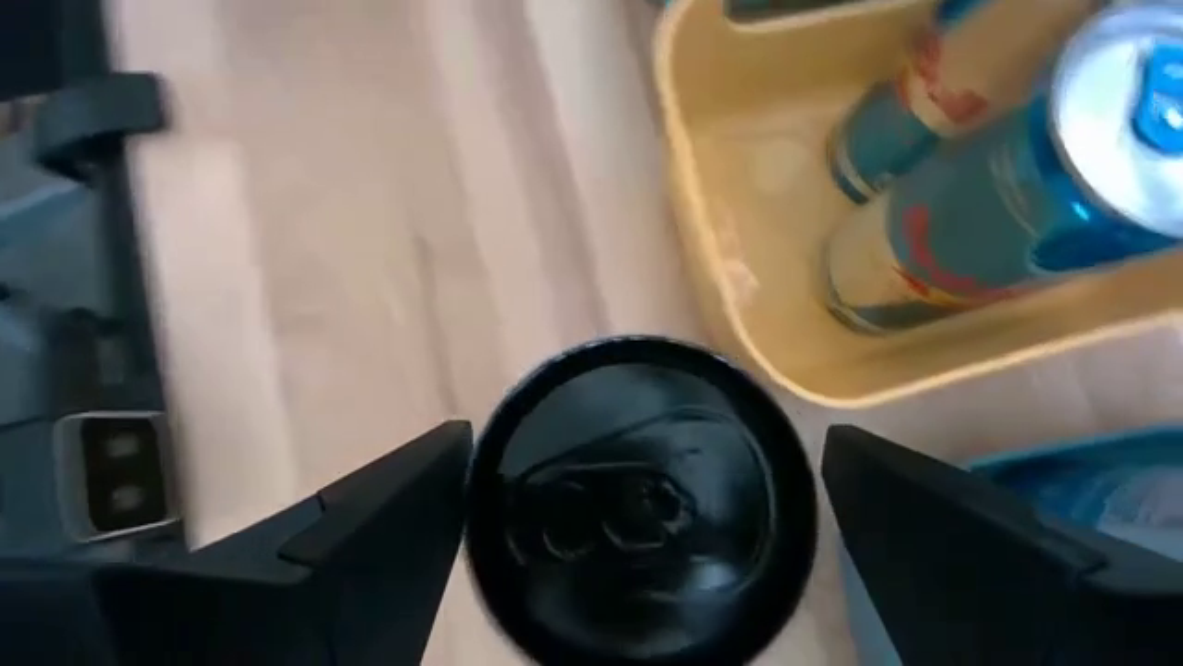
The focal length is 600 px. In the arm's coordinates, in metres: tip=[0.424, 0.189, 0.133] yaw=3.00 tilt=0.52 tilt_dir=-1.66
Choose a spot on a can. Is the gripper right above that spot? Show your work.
Can: at (1045, 200)
Where the gripper would land: (647, 439)
Error right in the image ≈ 0.090 m
Error up in the image ≈ 0.052 m
Image right, in the arm's axes = (cos(yaw), sin(yaw)) = (cos(3.00), sin(3.00)) = (-0.990, 0.141)
Image up, in the arm's axes = (-sin(yaw), cos(yaw)) = (-0.141, -0.990)
Move = error right × image right + error up × image up = 0.090 × (-0.990, 0.141) + 0.052 × (-0.141, -0.990) = (-0.096, -0.039) m
Target = tip + move = (0.424, 0.189) + (-0.096, -0.039) = (0.328, 0.150) m
Distance to move = √((-0.096)² + (-0.039)²) = 0.104 m
Lined up (within 0.02 m)? 0.104 ≥ 0.02, so no
